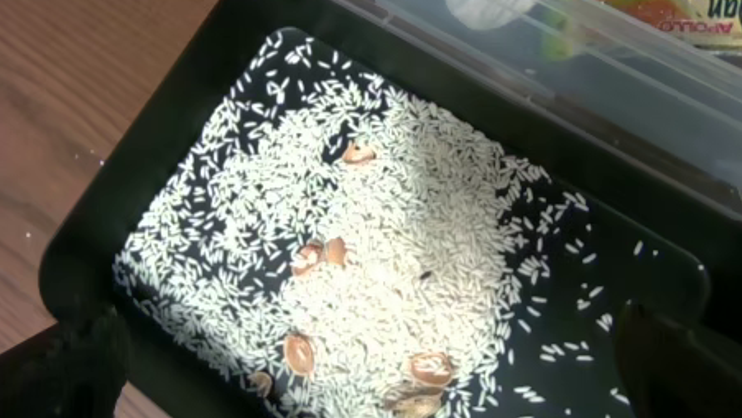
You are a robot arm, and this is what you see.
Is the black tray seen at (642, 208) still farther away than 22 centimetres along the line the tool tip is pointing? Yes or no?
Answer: No
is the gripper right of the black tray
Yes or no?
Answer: No
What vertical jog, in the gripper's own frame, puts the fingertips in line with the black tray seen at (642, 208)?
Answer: Down by 5.8 centimetres
